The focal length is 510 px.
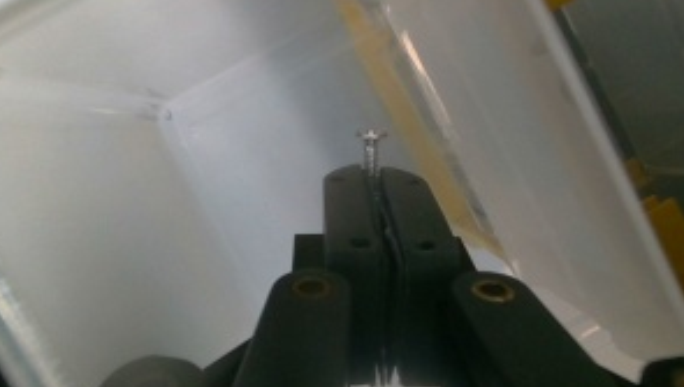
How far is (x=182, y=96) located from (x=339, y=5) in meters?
0.123

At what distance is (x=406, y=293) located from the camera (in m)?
0.079

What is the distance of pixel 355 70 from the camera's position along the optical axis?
1.122 ft

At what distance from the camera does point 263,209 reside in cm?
34.9

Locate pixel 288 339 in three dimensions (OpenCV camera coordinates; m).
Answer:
(-0.006, 0.017, 0.061)

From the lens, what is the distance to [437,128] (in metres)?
0.325

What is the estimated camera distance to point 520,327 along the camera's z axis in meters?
0.064

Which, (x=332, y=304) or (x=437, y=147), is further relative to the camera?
(x=437, y=147)

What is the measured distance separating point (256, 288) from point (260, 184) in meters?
0.074

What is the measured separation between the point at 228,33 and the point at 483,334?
31.4cm

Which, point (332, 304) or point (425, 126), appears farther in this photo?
point (425, 126)

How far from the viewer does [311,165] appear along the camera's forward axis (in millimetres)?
348

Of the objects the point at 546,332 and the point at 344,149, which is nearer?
the point at 546,332

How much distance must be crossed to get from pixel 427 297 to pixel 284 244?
0.279 m

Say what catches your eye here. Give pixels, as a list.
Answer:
- small silver screw (369, 147)
- clear drawer (184, 168)

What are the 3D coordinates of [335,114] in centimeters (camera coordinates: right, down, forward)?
(-0.5, -5.4, 34.5)

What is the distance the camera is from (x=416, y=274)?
0.257 feet

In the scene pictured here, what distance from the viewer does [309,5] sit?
33.5cm
